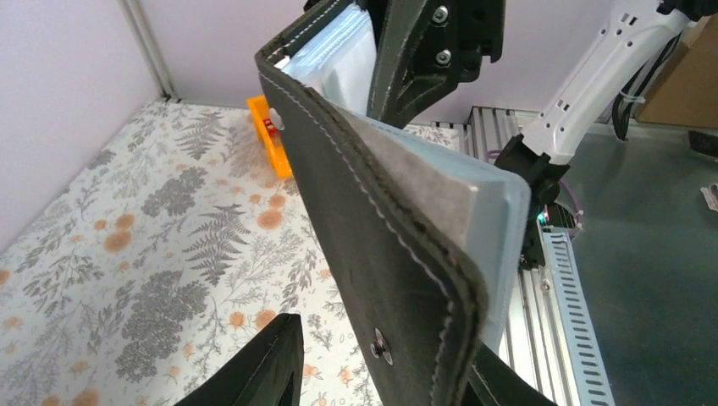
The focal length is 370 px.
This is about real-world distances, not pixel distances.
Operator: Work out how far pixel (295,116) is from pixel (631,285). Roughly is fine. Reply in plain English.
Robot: The straight-line distance between pixel (295,116) and pixel (631,285) is 614 millimetres.
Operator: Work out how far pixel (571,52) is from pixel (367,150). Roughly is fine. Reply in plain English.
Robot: The straight-line distance between pixel (571,52) and pixel (367,150) is 811 millimetres.
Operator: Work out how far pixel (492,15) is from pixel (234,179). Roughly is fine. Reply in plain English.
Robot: The straight-line distance between pixel (492,15) and pixel (234,179) is 575 millimetres.
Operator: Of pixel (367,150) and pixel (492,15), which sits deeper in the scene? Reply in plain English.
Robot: In terms of distance to the camera, between pixel (367,150) and pixel (492,15) the larger belongs to pixel (492,15).
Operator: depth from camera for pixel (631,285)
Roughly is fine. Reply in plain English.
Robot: The distance between the lens and pixel (631,285) is 523 millimetres.
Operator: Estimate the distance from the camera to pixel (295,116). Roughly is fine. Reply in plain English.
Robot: From the lens, pixel (295,116) is about 85 millimetres away.
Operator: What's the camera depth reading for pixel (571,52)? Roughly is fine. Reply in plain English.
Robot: Pixel (571,52) is at a depth of 703 millimetres.
